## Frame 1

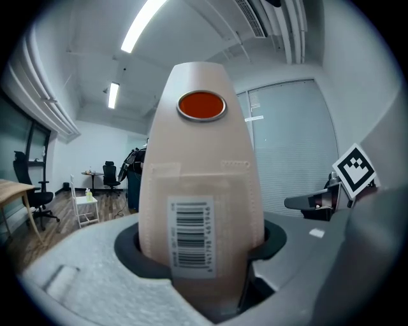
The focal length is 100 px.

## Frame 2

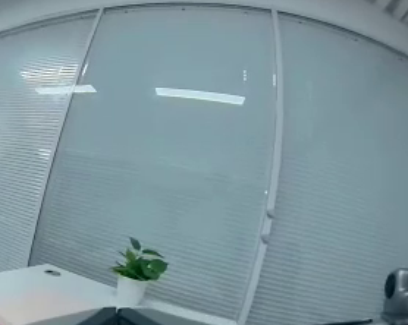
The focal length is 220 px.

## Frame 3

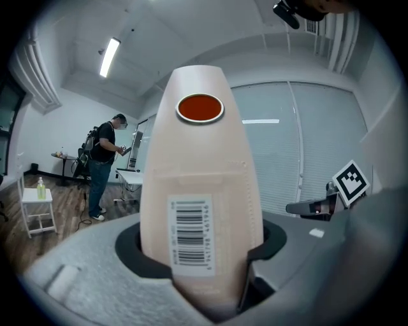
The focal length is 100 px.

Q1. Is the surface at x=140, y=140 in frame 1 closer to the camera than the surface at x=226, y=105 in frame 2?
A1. No

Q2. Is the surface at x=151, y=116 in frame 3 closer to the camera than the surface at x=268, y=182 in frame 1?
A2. No

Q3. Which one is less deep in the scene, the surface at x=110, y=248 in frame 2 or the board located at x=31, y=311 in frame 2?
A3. The board located at x=31, y=311 in frame 2

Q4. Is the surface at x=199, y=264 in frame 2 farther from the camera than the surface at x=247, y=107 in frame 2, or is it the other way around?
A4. The surface at x=247, y=107 in frame 2

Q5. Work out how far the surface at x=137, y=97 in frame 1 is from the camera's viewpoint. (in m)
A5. 2.76 m

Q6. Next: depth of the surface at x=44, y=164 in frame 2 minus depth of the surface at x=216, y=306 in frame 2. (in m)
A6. 0.13 m

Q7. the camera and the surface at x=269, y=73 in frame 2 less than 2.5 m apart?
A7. Yes

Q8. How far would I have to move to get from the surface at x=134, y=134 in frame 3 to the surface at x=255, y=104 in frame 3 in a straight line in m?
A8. 4.07 m

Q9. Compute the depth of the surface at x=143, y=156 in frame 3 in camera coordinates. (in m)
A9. 2.29 m

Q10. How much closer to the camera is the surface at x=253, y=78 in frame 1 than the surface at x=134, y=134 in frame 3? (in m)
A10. 1.98 m

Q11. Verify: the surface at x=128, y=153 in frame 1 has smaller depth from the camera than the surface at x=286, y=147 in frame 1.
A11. No

